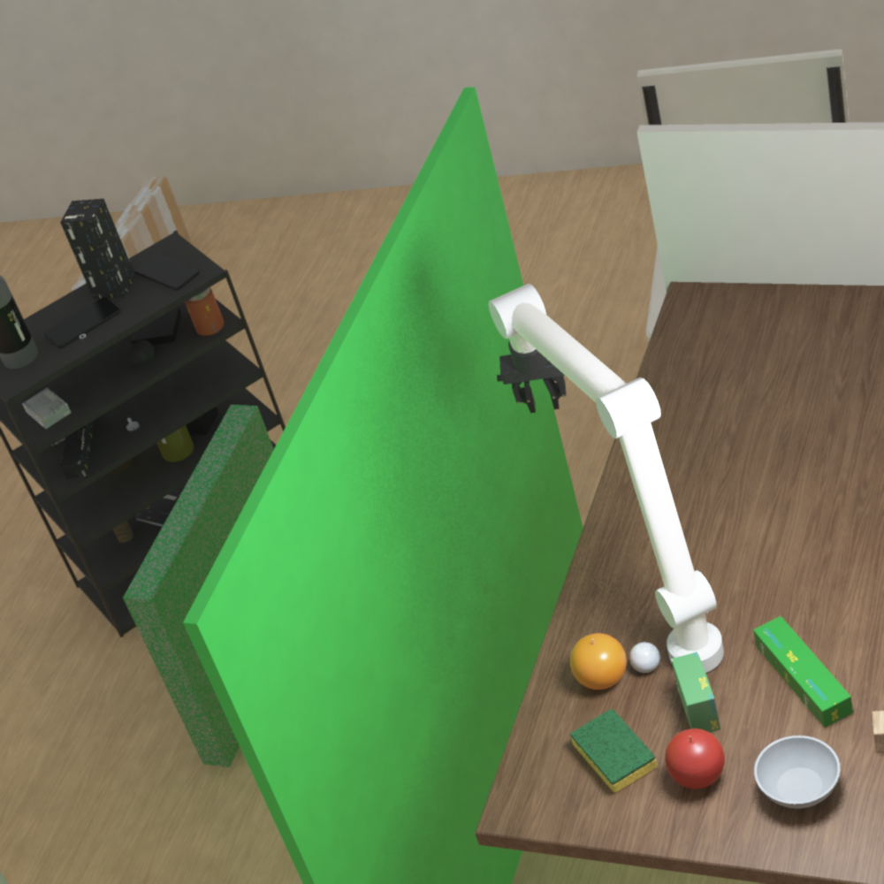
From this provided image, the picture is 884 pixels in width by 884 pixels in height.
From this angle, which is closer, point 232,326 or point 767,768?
point 767,768

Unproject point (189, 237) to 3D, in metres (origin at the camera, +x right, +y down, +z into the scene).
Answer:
(-0.717, -0.581, 5.453)

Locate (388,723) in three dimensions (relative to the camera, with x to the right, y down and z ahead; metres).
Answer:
(-0.084, 0.442, 3.018)

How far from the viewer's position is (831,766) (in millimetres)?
2506

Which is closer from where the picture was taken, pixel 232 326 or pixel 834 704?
pixel 834 704

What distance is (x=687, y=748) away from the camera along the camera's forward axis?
251.7cm

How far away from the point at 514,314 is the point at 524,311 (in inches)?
0.69

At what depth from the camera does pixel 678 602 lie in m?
2.617

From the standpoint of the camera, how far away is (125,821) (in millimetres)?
3934

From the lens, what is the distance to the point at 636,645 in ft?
8.889

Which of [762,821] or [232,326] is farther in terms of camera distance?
[232,326]

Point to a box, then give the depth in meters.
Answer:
[803,672], 2.613 meters

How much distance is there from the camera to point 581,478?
14.396 ft

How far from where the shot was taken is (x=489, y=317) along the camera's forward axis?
3349 mm

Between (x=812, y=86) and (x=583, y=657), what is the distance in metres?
1.735

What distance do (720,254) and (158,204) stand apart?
2.379 m

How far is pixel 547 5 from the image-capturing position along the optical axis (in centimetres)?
497.5

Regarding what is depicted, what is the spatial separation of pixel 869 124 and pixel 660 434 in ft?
1.937

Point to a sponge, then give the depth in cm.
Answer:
[613,750], 260.1 cm
